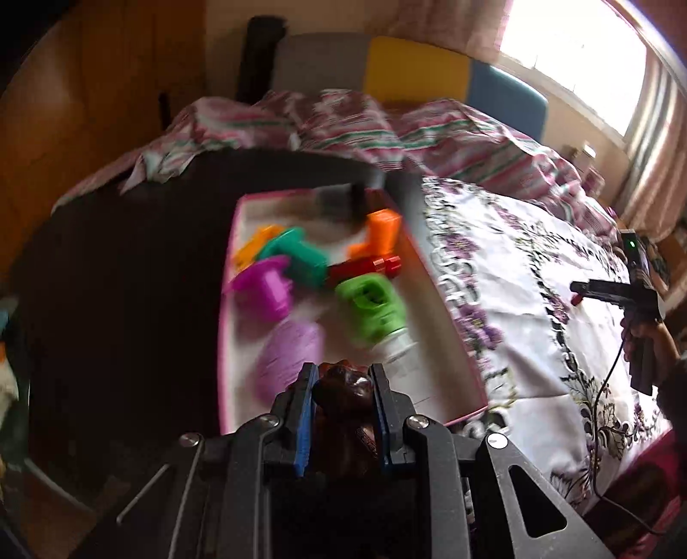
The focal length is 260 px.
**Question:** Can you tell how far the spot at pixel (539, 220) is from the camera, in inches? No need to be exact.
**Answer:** about 18 inches

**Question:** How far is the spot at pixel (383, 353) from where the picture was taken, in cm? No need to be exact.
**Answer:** about 21 centimetres

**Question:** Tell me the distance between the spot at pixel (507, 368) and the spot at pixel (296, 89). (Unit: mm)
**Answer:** about 1112 millimetres

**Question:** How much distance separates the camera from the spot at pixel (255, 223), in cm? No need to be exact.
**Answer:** about 32 centimetres

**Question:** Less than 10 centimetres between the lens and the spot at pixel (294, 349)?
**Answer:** nope

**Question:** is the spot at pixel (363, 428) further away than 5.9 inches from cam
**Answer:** nope

